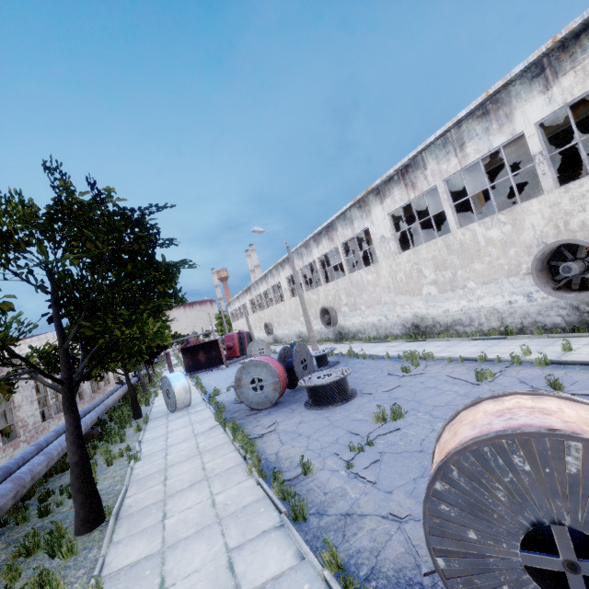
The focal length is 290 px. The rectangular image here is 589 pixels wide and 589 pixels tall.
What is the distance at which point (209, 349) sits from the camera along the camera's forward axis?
3369 cm

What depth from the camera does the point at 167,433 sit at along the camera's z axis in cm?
1239

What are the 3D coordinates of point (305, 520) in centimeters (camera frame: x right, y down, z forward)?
(18, 381, 497)

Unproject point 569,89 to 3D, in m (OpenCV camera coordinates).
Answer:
(9.33, -6.95, 10.00)

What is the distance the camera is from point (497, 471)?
2.40 metres

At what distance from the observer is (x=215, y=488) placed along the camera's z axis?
6891 mm

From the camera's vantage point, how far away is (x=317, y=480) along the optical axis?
6.09 metres

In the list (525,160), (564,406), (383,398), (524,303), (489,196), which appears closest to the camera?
(564,406)

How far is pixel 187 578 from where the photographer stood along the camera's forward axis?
4434 mm

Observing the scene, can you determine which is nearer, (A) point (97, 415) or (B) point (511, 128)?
(B) point (511, 128)

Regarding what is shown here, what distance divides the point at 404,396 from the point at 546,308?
7.60m

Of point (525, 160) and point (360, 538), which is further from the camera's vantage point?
point (525, 160)

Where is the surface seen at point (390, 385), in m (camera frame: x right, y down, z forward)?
(3.57, 3.37, 10.94)

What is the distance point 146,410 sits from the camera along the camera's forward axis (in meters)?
18.7

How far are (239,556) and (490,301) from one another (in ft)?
46.7

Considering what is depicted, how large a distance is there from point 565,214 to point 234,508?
14.1 meters

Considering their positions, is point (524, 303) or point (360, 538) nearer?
point (360, 538)

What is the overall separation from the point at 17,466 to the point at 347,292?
20557 mm

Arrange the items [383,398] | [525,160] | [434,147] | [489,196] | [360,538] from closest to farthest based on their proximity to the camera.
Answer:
1. [360,538]
2. [383,398]
3. [434,147]
4. [525,160]
5. [489,196]

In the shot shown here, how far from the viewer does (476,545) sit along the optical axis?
2.53 m

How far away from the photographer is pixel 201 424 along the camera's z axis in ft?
40.7

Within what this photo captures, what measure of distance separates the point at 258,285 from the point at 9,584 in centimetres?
3991

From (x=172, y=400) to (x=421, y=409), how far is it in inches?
506
